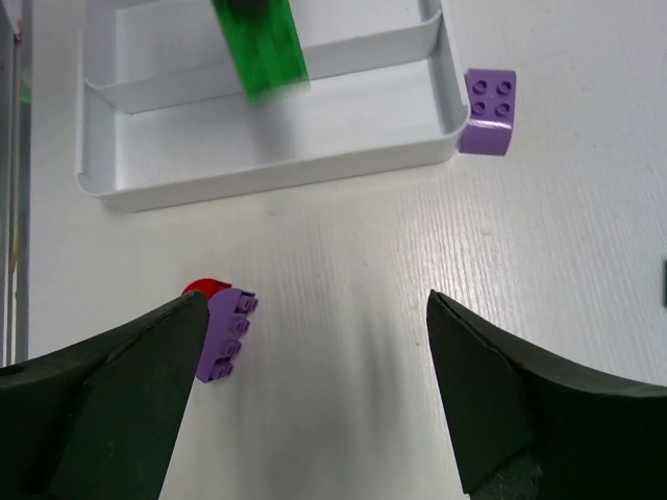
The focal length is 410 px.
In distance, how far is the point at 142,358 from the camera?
0.331ft

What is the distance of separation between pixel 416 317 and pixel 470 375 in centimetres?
17.5

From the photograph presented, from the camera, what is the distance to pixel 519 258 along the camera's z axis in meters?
0.275

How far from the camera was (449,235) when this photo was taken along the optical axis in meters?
0.283

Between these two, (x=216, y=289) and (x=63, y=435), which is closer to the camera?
(x=63, y=435)

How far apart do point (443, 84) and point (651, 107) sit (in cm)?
14.3

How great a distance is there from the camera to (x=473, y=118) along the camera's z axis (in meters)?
0.274

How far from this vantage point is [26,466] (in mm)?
66

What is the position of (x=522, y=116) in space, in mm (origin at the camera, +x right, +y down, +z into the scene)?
(135, -101, 291)

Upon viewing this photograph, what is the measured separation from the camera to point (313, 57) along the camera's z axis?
0.290 meters

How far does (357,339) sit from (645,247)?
19.9 centimetres

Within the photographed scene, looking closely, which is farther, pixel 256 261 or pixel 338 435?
pixel 256 261

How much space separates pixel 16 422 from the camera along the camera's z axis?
0.061 metres

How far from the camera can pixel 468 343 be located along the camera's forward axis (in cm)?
10.6

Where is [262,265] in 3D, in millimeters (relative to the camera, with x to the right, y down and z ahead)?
(-52, 7, 298)

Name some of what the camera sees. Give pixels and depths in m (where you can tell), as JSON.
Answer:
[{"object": "red lego", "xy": [203, 289]}, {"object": "purple lego", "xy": [227, 331], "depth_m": 0.264}]

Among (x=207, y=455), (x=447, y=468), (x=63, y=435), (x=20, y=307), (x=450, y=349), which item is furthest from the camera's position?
(x=20, y=307)

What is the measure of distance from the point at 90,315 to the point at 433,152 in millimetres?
279
